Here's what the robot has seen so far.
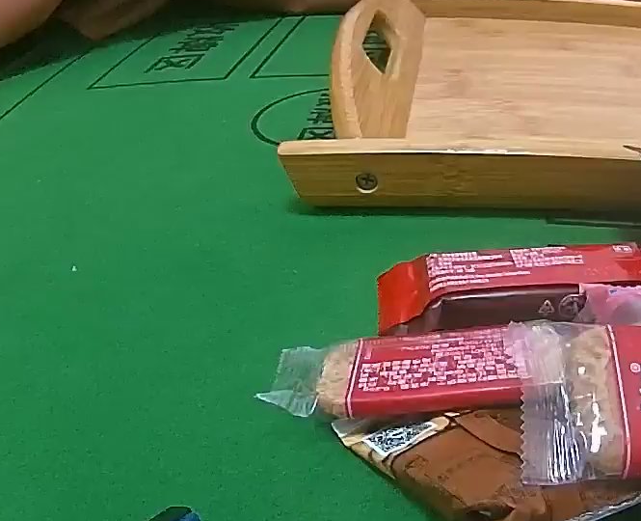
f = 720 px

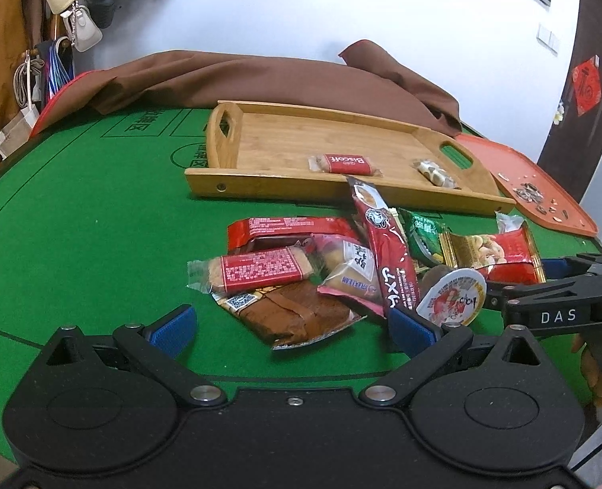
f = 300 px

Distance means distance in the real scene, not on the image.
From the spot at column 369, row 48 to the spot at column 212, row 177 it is 67.3 centimeters.
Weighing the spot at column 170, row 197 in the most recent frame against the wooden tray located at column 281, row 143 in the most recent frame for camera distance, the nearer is the spot at column 170, row 197 in the most recent frame.
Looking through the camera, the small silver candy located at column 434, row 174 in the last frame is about 32.5 centimeters away.
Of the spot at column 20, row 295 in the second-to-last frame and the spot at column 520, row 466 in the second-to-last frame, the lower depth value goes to the spot at column 520, row 466 in the second-to-last frame.
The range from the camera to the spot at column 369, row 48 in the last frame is 65.2 centimeters.
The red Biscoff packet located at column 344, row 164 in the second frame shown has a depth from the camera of 30.6 centimeters.
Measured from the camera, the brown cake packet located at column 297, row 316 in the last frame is 15.0 centimeters away.
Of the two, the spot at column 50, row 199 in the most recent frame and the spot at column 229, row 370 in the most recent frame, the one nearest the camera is the spot at column 229, row 370 in the most recent frame.
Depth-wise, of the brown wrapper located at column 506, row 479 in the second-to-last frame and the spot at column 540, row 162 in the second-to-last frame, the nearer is the brown wrapper located at column 506, row 479 in the second-to-last frame.
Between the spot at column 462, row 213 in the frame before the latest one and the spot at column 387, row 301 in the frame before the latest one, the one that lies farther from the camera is the spot at column 462, row 213 in the frame before the latest one.
